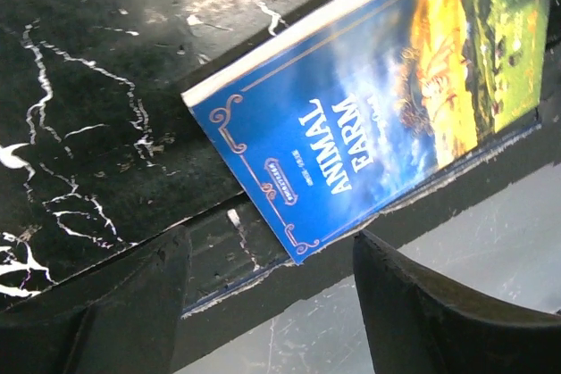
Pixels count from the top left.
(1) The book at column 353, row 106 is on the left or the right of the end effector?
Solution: Right.
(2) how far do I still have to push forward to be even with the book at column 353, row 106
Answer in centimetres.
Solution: Approximately 8.7 cm.
